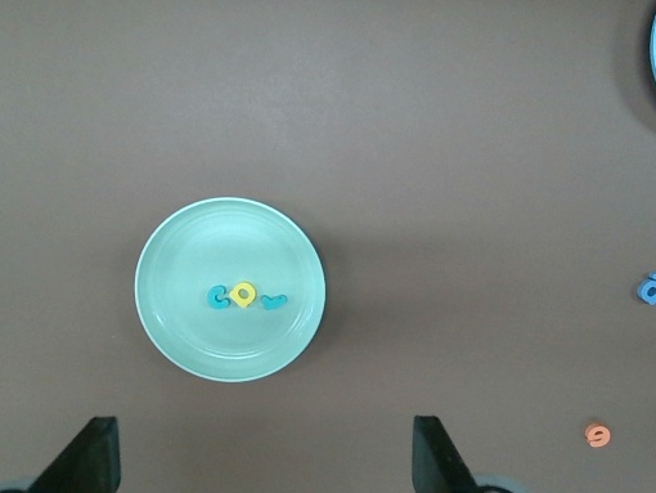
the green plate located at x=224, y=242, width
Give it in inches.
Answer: 7.8 inches
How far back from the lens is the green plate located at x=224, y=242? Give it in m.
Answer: 0.530 meters
